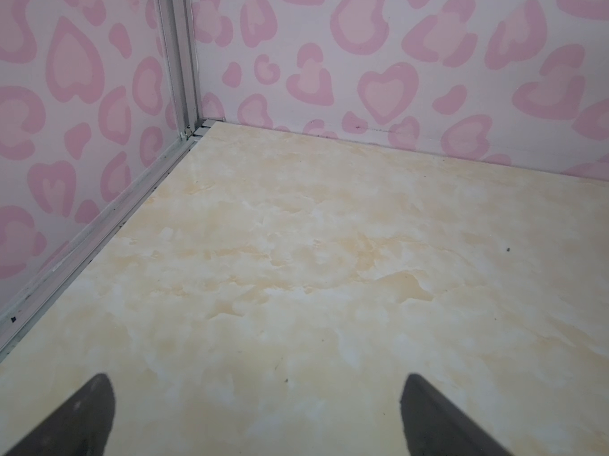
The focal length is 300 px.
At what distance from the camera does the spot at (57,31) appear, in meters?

0.242 m

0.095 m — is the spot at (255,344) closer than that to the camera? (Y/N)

N

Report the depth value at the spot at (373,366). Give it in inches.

8.5 in

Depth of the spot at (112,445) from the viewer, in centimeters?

15.7 cm

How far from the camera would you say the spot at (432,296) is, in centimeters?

26.3 cm

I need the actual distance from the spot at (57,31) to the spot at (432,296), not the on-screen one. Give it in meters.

0.399 m

